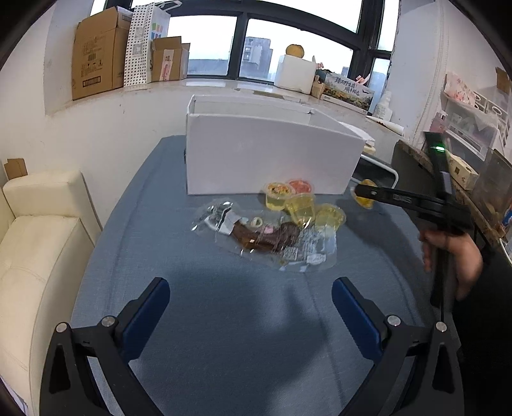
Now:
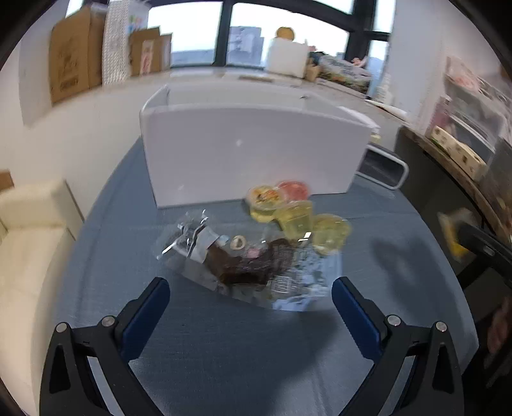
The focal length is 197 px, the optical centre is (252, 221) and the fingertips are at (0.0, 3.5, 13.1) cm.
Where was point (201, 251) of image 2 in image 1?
[228, 226]
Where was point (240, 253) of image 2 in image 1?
[259, 229]
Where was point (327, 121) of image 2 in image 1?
[328, 133]
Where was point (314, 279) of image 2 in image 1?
[316, 250]
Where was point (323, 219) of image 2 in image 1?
[323, 208]
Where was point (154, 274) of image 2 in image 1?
[189, 241]
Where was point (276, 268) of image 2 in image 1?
[287, 241]
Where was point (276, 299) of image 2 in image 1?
[287, 263]
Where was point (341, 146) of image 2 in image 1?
[338, 154]
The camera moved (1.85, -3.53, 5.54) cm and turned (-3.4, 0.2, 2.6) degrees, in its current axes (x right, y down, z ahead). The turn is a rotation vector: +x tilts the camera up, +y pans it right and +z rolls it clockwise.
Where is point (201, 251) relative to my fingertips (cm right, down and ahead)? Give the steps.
Same point in image 1: (228, 226)
Lens distortion: small
Corrected for the turn = (228, 226) rotated by (3.4, -0.2, -2.6) degrees = (227, 215)
Parallax in y = 215 - 251 = -36 px
Pixels from centre = 215 - 221 = -6 px
Depth = (focal length * move down - pixels from centre * move ahead) / parallax = (197 * (-3.53) - (-6) * 5.54) / (-36) = (-695.41 - (-33.24)) / (-36) = -662.17 / (-36) = 18.4 cm
Right of the camera ~ -5.0 cm
Down from the camera ~ 2.9 cm
Offset = (right, down, depth) - fingertips = (-5.0, 2.9, 18.4) - (0.0, 3.5, 13.1) = (-5.0, -0.6, 5.3) cm
If I closed now, would that point be between the fingertips? no
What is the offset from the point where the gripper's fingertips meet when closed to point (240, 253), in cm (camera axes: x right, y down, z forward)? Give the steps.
Same point in image 1: (259, 229)
Lens distortion: small
Corrected for the turn = (259, 229) rotated by (3.4, -0.2, -2.6) degrees = (258, 217)
Parallax in y = 217 - 253 = -36 px
Pixels from centre = 217 - 221 = -4 px
Depth = (focal length * move down - pixels from centre * move ahead) / parallax = (197 * (-3.53) - (-4) * 5.54) / (-36) = (-695.41 - (-22.16)) / (-36) = -673.25 / (-36) = 18.7 cm
Right of the camera = (x - centre x) * depth / focal length = (240 - 252) * 18.7 / 197 = -1.1 cm
Down from the camera = (y - centre y) * depth / focal length = (253 - 221) * 18.7 / 197 = 3.0 cm
Offset = (right, down, depth) - fingertips = (-1.1, 3.0, 18.7) - (0.0, 3.5, 13.1) = (-1.1, -0.5, 5.6) cm
If I closed now, would that point be between the fingertips? no
